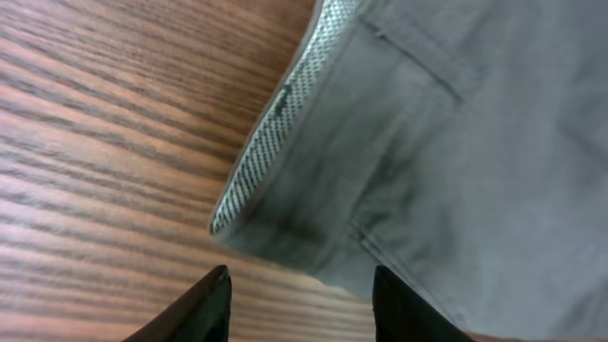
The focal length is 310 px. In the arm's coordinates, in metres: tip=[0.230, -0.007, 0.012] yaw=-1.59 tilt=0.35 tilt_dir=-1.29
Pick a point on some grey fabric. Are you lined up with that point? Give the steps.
Grey fabric: at (438, 177)
Going straight down, the gripper lands at: (279, 235)
Offset right in the picture ≈ 0.076 m
Offset up in the picture ≈ 0.013 m
Picture right, in the arm's axes = (cos(yaw), sin(yaw)) = (cos(-1.59), sin(-1.59)) = (-0.019, -1.000)
Picture up, in the arm's axes = (-sin(yaw), cos(yaw)) = (1.000, -0.019)
Move = offset right × picture right + offset up × picture up = 0.076 × (-0.019, -1.000) + 0.013 × (1.000, -0.019) = (0.012, -0.076) m
Target = tip + move = (0.230, -0.007) + (0.012, -0.076) = (0.242, -0.083) m
Distance to move = √(0.012² + (-0.076)²) = 0.077 m
Lined up (within 0.02 m)? 0.077 ≥ 0.02, so no
